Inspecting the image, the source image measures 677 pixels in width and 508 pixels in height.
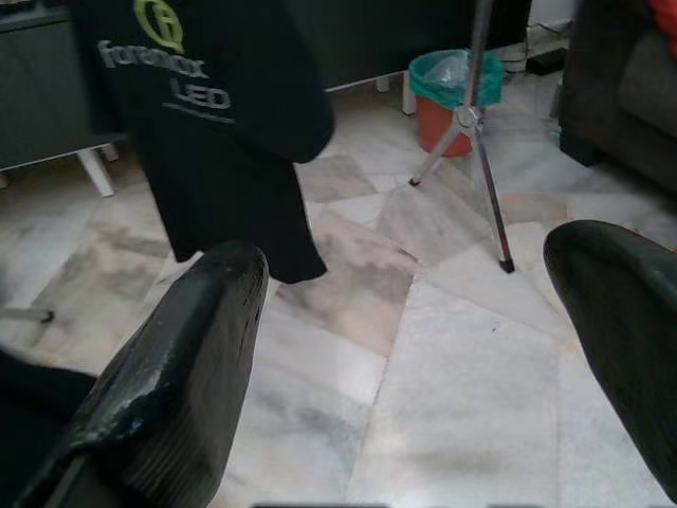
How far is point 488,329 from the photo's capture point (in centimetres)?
90.7

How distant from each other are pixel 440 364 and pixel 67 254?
1.041 m

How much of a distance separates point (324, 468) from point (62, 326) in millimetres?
709

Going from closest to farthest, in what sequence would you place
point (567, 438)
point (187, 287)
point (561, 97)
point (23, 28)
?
1. point (187, 287)
2. point (567, 438)
3. point (23, 28)
4. point (561, 97)

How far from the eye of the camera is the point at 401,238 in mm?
1115

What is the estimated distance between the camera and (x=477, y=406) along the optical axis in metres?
0.796

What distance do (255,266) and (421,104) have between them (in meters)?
1.329

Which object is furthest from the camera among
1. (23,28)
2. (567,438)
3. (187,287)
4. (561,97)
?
(561,97)

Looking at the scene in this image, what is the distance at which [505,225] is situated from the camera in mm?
1125

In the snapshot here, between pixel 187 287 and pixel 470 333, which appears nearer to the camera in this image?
pixel 187 287

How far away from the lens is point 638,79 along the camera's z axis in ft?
3.295

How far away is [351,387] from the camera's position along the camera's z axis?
84.3 centimetres

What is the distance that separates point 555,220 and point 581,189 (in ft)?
0.543

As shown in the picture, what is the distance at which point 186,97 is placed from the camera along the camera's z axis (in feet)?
1.806

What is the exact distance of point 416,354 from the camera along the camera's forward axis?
882mm

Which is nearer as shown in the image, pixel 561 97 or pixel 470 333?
pixel 470 333

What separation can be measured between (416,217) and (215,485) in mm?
1129

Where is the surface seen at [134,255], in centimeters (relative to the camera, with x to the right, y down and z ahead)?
(-54.9, 2.1, 116.0)

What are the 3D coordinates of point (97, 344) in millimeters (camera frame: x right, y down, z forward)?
(-539, 218, 961)

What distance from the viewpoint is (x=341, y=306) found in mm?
979

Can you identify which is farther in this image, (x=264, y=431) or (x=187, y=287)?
(x=264, y=431)

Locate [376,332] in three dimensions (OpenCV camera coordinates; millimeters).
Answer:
(84, 183, 923)

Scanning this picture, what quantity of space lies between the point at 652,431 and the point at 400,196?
3.893 feet
